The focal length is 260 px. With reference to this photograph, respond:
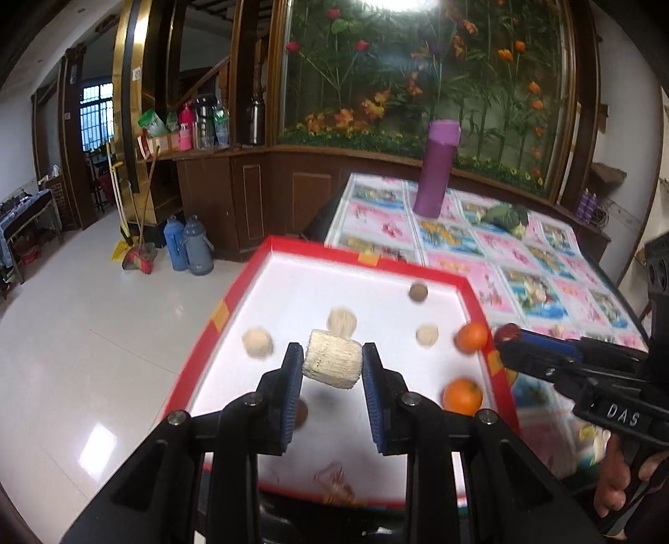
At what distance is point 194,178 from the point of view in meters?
1.32

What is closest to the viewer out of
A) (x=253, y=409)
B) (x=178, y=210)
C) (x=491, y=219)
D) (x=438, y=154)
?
(x=253, y=409)

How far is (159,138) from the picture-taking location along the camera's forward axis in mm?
1232

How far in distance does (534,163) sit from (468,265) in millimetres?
1451

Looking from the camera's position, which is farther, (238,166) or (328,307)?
(238,166)

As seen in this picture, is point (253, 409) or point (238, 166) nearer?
point (253, 409)

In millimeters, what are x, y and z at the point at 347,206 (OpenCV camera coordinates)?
(31, -152, 502)

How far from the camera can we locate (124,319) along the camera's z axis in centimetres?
115.1

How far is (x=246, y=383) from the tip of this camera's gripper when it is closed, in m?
0.10

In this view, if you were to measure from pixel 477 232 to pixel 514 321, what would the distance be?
286mm

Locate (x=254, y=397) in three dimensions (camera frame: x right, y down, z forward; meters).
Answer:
(-0.026, 0.039, 0.078)

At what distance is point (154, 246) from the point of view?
1.68 meters

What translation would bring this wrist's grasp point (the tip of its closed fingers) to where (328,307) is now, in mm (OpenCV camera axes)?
(-3, -10, 135)

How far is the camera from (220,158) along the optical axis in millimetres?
1219

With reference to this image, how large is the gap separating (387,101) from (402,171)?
1.353 ft

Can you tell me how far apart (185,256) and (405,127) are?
1556 mm

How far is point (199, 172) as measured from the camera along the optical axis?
1.28m

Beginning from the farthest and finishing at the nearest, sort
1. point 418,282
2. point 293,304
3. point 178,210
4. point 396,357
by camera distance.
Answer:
1. point 178,210
2. point 418,282
3. point 293,304
4. point 396,357

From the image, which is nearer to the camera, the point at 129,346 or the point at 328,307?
the point at 328,307

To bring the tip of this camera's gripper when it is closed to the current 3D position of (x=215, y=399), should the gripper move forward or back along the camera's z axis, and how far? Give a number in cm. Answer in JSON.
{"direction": "forward", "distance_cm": 3.8}

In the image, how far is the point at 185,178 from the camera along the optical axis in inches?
52.23

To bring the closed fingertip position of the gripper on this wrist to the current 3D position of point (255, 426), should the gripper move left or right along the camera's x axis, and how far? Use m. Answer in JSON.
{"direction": "left", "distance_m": 0.024}

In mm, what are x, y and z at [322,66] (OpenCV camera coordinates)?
(-55, -1193, 1050)

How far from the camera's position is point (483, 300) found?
31.7cm

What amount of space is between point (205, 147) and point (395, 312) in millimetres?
1630

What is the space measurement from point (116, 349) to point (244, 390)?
4.505 ft

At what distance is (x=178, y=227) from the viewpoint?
1377mm
